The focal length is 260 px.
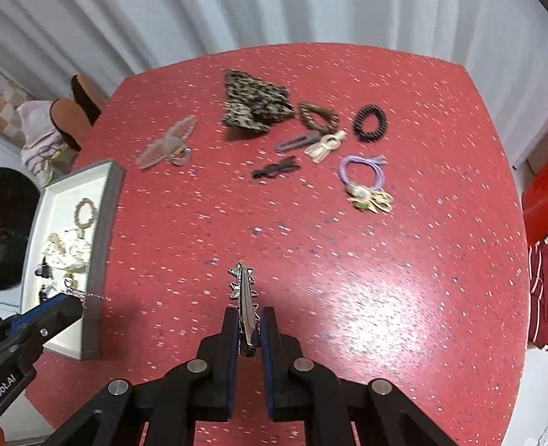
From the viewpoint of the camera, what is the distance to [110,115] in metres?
0.430

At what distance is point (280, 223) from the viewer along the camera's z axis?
268mm

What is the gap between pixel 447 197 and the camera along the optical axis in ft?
0.810

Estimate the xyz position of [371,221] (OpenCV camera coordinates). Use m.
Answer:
(0.101, -0.003, 0.251)

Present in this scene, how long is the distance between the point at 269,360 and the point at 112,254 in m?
0.307

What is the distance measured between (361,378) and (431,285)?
114mm

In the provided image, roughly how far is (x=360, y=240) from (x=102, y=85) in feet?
3.201

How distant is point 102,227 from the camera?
0.288m

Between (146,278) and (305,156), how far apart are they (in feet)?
0.778

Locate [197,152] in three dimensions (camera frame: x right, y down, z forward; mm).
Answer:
(-100, -97, 328)

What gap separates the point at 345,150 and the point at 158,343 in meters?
0.307

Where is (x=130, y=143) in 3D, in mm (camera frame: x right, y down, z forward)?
(-238, -141, 372)

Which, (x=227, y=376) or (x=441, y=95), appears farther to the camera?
(x=441, y=95)

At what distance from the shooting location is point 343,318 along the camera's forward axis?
0.221m

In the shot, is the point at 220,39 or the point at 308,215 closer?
the point at 308,215

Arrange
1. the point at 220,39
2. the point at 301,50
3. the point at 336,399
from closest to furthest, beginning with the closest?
the point at 336,399 < the point at 301,50 < the point at 220,39

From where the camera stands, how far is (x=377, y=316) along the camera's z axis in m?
0.216

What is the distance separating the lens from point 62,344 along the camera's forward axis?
9.98 inches

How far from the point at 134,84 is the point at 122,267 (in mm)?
432

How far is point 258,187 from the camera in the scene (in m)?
0.289

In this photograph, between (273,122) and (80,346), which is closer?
(80,346)

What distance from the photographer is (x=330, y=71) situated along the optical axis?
351 millimetres

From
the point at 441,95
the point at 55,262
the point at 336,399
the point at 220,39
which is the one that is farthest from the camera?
the point at 220,39
